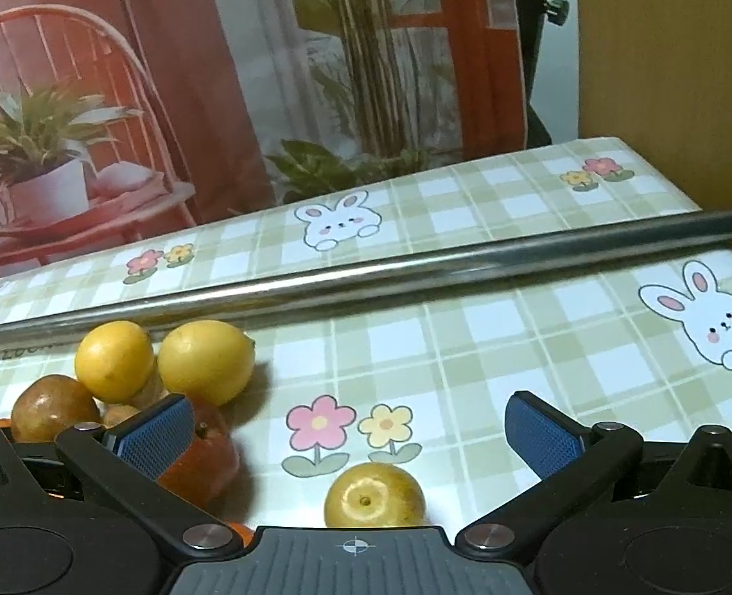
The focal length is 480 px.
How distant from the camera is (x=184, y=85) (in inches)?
22.08

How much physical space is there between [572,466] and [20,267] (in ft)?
2.64

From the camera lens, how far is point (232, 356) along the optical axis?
28.2cm

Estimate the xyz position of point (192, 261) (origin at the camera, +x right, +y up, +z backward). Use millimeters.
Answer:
(-172, 36, -454)

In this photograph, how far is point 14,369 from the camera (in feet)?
1.13

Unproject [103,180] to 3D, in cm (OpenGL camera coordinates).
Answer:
(-38.4, 17.0, -61.2)

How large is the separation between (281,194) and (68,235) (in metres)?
0.35

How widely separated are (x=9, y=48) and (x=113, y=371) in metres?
0.55

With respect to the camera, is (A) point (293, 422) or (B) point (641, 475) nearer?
(B) point (641, 475)

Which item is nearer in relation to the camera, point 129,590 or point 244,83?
point 129,590

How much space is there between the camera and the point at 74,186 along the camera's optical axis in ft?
1.98

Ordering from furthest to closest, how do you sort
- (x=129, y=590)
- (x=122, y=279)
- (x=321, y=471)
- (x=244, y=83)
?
(x=244, y=83) > (x=122, y=279) > (x=321, y=471) > (x=129, y=590)

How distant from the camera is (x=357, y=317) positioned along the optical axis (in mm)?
353

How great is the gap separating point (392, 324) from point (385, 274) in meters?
0.04

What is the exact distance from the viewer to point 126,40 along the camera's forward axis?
0.50 metres

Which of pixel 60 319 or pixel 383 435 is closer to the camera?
pixel 383 435

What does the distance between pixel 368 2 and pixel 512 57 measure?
22.4 cm

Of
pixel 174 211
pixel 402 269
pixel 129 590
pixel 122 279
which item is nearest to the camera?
pixel 129 590

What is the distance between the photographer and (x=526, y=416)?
116 mm

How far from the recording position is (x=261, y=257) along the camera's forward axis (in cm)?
44.6

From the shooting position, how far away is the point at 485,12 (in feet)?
1.84

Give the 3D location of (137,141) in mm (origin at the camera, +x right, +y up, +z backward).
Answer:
(-320, 218, -591)
